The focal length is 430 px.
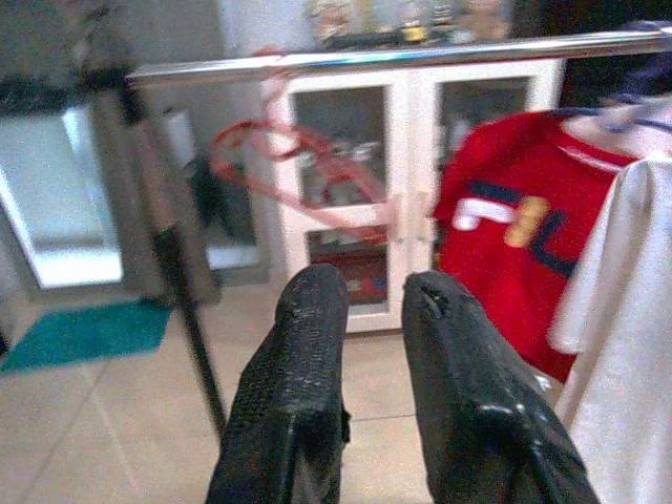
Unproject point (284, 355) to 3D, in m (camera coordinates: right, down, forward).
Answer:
(-0.009, 0.016, 0.067)

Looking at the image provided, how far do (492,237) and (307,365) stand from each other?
0.585 metres

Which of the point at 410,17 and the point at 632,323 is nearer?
the point at 632,323

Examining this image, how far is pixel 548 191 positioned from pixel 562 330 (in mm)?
194

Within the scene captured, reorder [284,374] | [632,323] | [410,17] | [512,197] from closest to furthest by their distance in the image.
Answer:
1. [284,374]
2. [632,323]
3. [512,197]
4. [410,17]

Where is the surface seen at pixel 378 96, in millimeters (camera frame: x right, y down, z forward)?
(93, -380, 1034)

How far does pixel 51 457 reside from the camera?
108.7 centimetres

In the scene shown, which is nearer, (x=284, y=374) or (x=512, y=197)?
(x=284, y=374)

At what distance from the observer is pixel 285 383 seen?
6.2cm

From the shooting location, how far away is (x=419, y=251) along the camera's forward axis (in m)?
1.217

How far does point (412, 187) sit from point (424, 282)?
107.8 centimetres

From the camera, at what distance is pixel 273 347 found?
7.1 cm

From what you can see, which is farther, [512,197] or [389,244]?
[389,244]

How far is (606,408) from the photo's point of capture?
418 millimetres

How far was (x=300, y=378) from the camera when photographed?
6.2cm

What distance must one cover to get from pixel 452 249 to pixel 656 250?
0.297 m

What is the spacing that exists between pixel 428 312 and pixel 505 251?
570mm

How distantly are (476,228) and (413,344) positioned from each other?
0.559 meters

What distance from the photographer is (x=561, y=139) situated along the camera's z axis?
525 mm

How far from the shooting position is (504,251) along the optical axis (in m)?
0.605

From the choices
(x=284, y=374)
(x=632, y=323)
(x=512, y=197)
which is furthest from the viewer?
(x=512, y=197)

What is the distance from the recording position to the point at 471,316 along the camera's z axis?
0.247ft

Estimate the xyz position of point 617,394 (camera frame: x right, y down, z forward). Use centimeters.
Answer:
(26.7, 13.5, 41.0)
